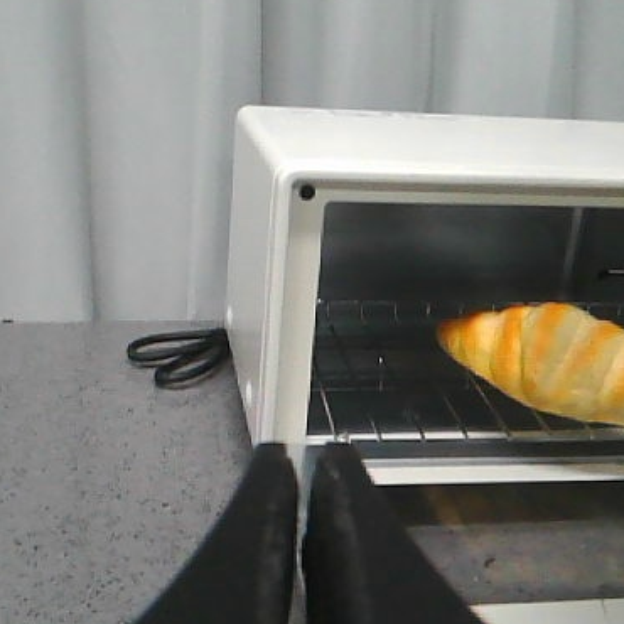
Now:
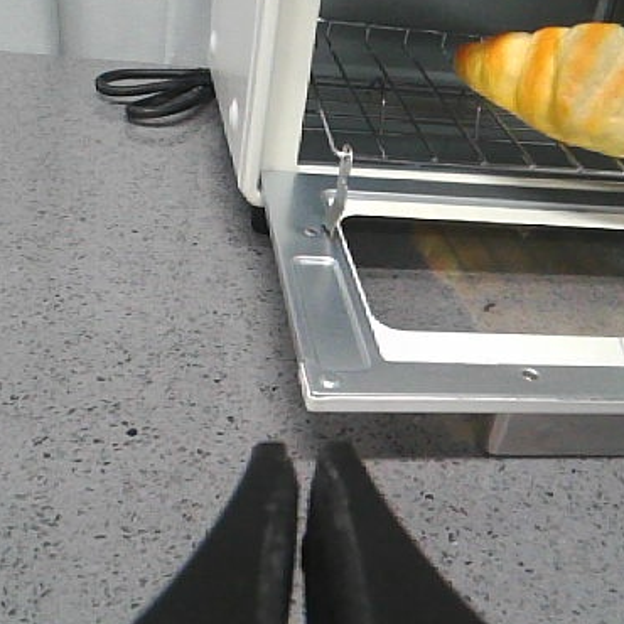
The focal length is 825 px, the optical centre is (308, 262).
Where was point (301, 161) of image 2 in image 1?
[309, 433]
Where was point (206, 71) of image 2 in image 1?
[224, 332]
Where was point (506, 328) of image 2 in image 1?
[504, 585]
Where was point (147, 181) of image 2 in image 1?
[175, 449]
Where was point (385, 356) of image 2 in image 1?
out of view
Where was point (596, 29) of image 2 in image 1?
[552, 312]
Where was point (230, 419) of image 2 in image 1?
out of view
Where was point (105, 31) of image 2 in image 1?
[134, 297]
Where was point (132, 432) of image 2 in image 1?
out of view
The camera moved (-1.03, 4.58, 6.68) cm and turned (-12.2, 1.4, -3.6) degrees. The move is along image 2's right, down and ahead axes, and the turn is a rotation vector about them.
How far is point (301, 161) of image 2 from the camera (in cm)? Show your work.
In image 1: (309, 433)
Lens distortion: small
Without the rotation = (309, 433) rotated by (12.2, -1.4, 3.6) degrees = (284, 254)
Shift in y = 254 − 161 = 93 px
Pixels from centre = 254 − 262 = -8 px
Depth = (focal length × move down − pixels from centre × move ahead) ÷ shift = (825 × 4.58 − (-8) × 6.68) ÷ 93 = (3778.5 − (-53.44)) ÷ 93 = 3831.94 ÷ 93 = 41.2 cm
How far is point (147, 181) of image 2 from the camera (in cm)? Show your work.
In image 1: (175, 449)
Lens distortion: small
Without the rotation = (175, 449) rotated by (12.2, -1.4, 3.6) degrees = (152, 262)
Shift in y = 262 − 181 = 81 px
Pixels from centre = 262 − 262 = 0 px
Depth = (focal length × move down − pixels from centre × move ahead) ÷ shift = (825 × 4.58 − 0 × 6.68) ÷ 81 = (3778.5 − 0) ÷ 81 = 3778.5 ÷ 81 = 46.6 cm
